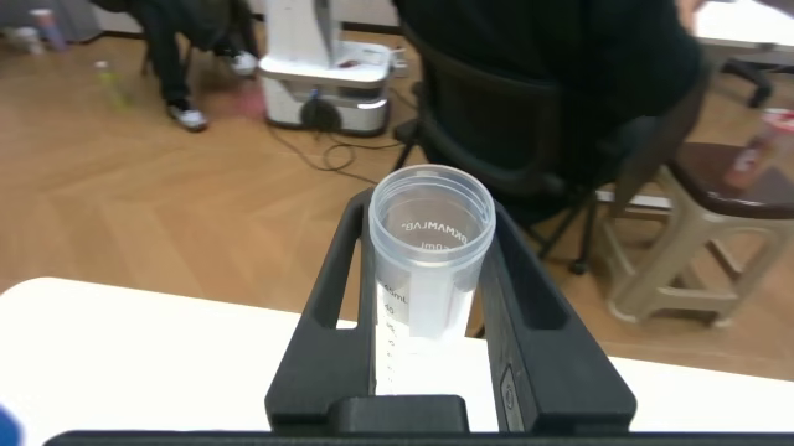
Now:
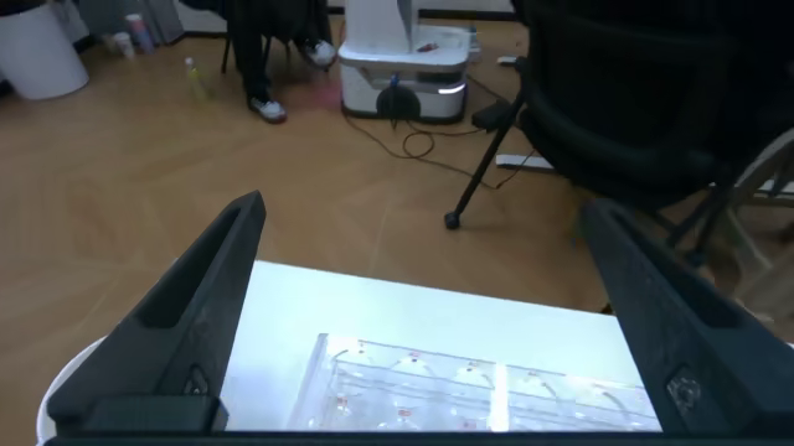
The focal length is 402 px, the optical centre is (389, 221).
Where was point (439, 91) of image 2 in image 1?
[359, 106]
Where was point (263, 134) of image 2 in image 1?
[182, 142]
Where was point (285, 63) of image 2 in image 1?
[212, 68]
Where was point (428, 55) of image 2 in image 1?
[348, 71]
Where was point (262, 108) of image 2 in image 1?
[181, 116]
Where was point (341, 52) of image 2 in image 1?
[262, 64]
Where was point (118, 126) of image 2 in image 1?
[18, 130]
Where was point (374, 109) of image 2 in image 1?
[296, 121]
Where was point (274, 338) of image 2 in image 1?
[100, 358]
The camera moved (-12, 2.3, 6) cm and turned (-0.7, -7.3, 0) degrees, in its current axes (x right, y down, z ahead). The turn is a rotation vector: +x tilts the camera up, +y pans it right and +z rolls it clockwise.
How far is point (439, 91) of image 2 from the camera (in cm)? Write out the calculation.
In image 1: (359, 106)
Lens distortion: small
Without the rotation = (359, 106) rotated by (0.7, 7.3, 0) degrees = (410, 101)
Shift in x = 410 - 439 = -29 px
Pixels from centre = 410 - 389 = 21 px
Depth = (focal length * move right - pixels from centre * move ahead) / shift = (402 * (-12) - 21 * 6) / (-29) = (-4824 - 126) / (-29) = -4950 / (-29) = 170.7 cm
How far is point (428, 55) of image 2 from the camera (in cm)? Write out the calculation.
In image 1: (348, 71)
Lens distortion: small
Without the rotation = (348, 71) rotated by (0.7, 7.3, 0) degrees = (399, 66)
Shift in x = 399 - 428 = -29 px
Pixels from centre = 399 - 389 = 10 px
Depth = (focal length * move right - pixels from centre * move ahead) / shift = (402 * (-12) - 10 * 6) / (-29) = (-4824 - 60) / (-29) = -4884 / (-29) = 168.4 cm
